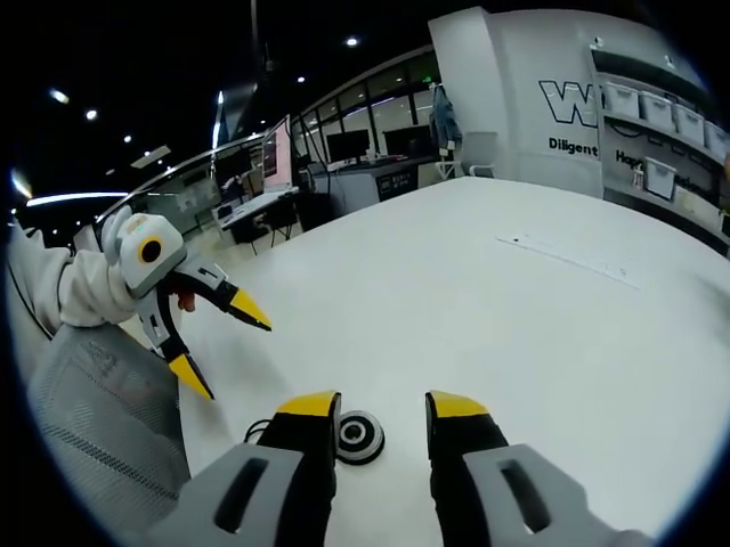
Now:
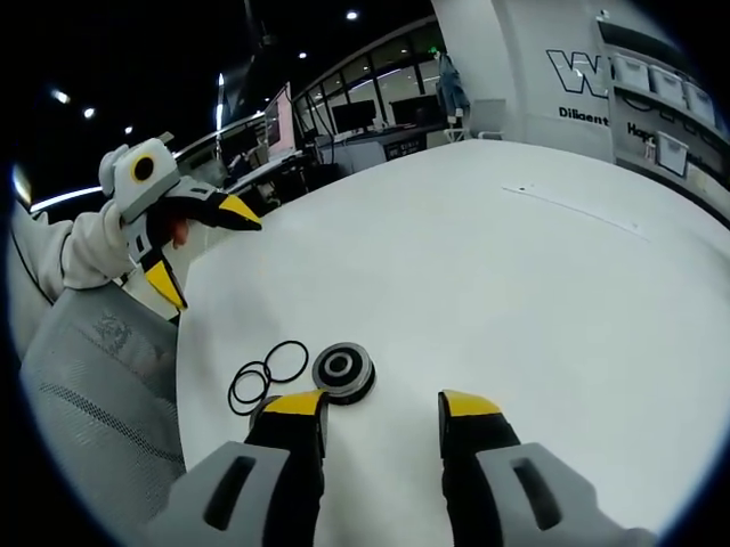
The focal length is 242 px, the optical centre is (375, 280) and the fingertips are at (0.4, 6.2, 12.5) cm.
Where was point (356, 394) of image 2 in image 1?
[368, 458]
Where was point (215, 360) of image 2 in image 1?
[221, 409]
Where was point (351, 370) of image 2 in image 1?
[364, 439]
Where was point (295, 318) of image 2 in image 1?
[298, 370]
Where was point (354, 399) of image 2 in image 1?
[366, 461]
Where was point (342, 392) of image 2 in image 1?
[356, 457]
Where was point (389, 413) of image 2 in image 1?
[397, 471]
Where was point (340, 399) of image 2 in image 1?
[354, 461]
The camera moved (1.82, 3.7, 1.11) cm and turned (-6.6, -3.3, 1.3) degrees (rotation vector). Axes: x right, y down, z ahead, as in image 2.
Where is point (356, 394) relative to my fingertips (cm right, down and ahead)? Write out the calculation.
In image 1: (368, 458)
Lens distortion: large, but it mostly cancels out here
With the camera's turn undone = (368, 458) rotated by (6.6, 3.3, -1.3) degrees = (385, 418)
Parallax in x = 385 - 356 = 29 px
Pixels from centre = 385 - 375 = 10 px
Depth = (focal length * move right - pixels from centre * move ahead) / parallax = (242 * 1.82 - 10 * 1.11) / 29 = (440.44 - 11.1) / 29 = 429.34 / 29 = 14.8 cm
Right of the camera: about -1.2 cm
Down from the camera: about 7.6 cm
Offset = (right, down, depth) - fingertips = (-1.2, 7.6, 14.8) - (0.4, 6.2, 12.5) = (-1.6, 1.4, 2.3) cm
Between the fingers? no
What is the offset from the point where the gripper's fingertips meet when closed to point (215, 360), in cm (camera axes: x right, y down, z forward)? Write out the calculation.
In image 1: (221, 409)
Lens distortion: too large to triangulate
Depth: about 20.5 cm
Right of the camera: about -17.0 cm
Down from the camera: about 8.5 cm
Offset = (right, down, depth) - fingertips = (-17.0, 8.5, 20.5) - (0.4, 6.2, 12.5) = (-17.4, 2.3, 8.0) cm
Between the fingers? no
